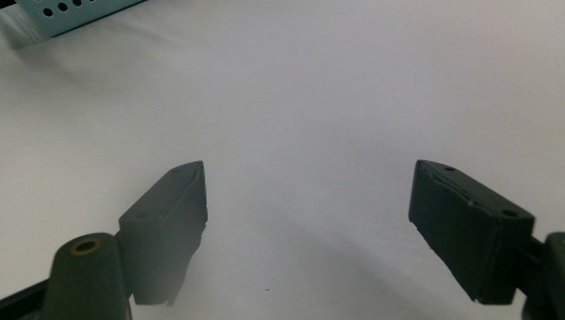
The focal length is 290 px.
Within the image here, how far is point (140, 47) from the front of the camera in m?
0.279

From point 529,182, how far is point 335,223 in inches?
4.05

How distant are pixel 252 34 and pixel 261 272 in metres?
0.221

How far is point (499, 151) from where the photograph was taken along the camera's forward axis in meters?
0.162

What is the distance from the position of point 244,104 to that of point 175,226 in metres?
0.149

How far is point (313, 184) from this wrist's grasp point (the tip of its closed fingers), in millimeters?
50

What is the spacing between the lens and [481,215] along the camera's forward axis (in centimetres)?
6.8

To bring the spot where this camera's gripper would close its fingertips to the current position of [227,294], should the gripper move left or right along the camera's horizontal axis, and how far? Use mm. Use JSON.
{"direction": "left", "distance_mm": 33}

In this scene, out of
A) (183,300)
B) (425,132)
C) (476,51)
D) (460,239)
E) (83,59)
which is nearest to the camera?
(460,239)

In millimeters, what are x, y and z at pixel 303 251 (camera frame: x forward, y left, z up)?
(138, -10, -44)

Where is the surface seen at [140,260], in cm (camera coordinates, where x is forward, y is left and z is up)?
(6.5, 3.2, -2.3)

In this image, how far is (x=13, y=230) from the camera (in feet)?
0.532

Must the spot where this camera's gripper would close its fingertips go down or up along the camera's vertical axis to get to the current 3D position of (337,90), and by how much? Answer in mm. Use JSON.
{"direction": "up", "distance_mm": 57}

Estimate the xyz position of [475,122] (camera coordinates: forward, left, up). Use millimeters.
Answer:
(177, -119, 23)

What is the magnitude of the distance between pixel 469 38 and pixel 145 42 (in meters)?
0.291

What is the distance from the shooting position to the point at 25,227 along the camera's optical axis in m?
0.162

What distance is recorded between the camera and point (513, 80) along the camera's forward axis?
0.642ft

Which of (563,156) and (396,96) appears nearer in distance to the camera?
(563,156)

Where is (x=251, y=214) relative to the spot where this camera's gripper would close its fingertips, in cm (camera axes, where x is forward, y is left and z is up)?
(4.1, 2.5, -2.2)

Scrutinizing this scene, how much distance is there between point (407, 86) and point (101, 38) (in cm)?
30.1

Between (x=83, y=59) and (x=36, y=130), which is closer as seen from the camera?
(x=36, y=130)

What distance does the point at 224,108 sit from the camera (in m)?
0.209

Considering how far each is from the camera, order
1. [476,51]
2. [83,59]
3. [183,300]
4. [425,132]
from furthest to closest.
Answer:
[83,59]
[476,51]
[425,132]
[183,300]

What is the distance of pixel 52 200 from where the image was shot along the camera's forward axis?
172 mm

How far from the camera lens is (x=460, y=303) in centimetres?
11.7

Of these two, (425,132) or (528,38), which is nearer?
(425,132)

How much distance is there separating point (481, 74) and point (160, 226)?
231mm
